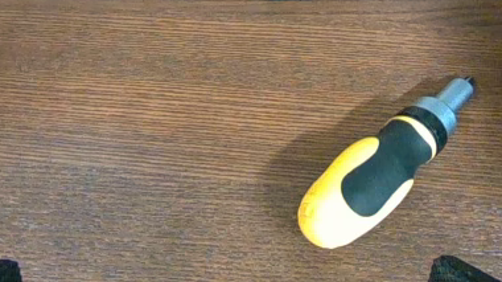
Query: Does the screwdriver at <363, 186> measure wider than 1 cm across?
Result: Yep.
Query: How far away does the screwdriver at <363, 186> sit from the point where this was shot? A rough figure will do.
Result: Roughly 0.16 m.
